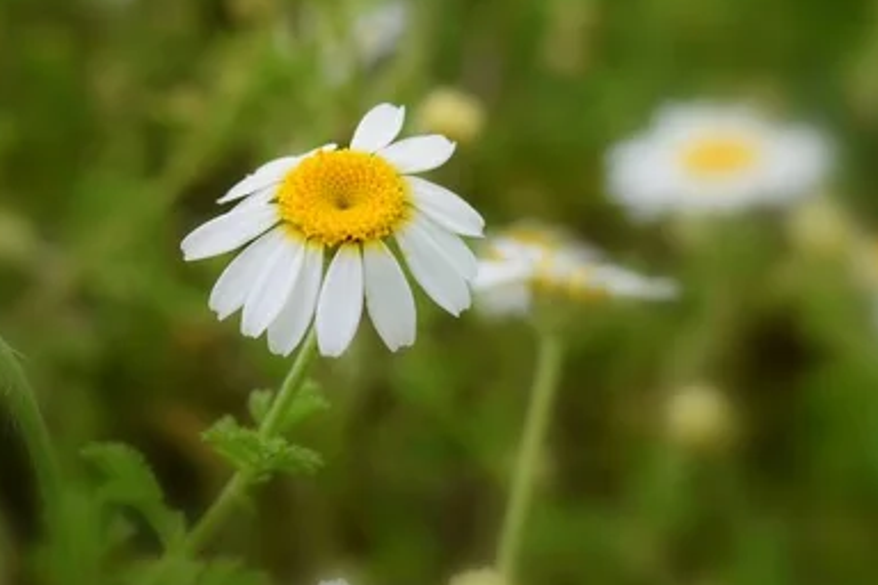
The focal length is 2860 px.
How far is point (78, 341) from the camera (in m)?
0.432
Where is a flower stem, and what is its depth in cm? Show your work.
Position in the image: (529, 451)
Edge pixels: (504, 574), (552, 334)
Size in the image = sqrt((552 - 504)**2 + (574 - 334)**2) = 245 px
True size ~ 2.8 cm
Distance from the camera = focal length * true size / size in the image = 2860 * 2.8 / 245 = 32.7 cm
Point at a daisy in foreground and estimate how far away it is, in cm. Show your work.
Position in the image: (341, 241)
Edge pixels: (216, 284), (465, 202)
Size in the image = sqrt((465 - 216)**2 + (284 - 202)**2) = 262 px
True size ~ 2.4 cm
Distance from the camera = focal length * true size / size in the image = 2860 * 2.4 / 262 = 26.2 cm
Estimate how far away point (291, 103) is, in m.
0.389
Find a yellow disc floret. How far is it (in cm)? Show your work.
Position in the image: (344, 197)
Edge pixels: (277, 197), (408, 197)
Size in the image = 408 - 277 = 131 px
True size ~ 1.2 cm
Distance from the camera = focal length * true size / size in the image = 2860 * 1.2 / 131 = 26.2 cm
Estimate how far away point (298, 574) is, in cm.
42.0
